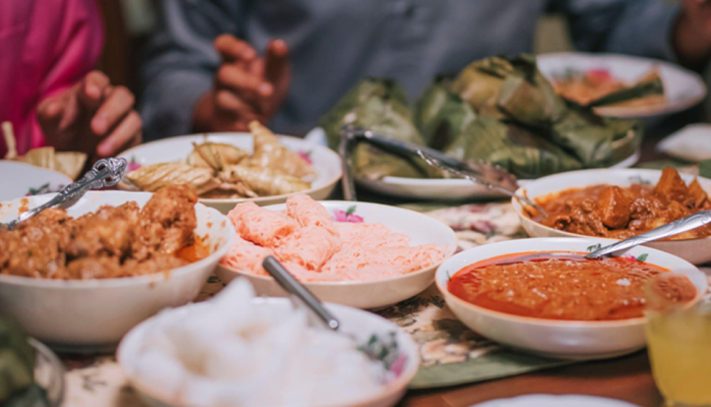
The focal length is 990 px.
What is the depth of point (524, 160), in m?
1.034
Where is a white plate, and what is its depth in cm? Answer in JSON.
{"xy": [448, 185], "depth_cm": 96.2}
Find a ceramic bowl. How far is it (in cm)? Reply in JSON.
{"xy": [556, 330], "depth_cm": 66.0}
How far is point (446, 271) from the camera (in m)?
0.738
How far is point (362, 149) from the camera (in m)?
1.036
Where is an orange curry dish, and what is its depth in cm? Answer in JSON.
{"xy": [565, 285], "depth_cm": 71.5}
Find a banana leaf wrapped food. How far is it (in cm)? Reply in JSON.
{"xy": [511, 149], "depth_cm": 104.0}
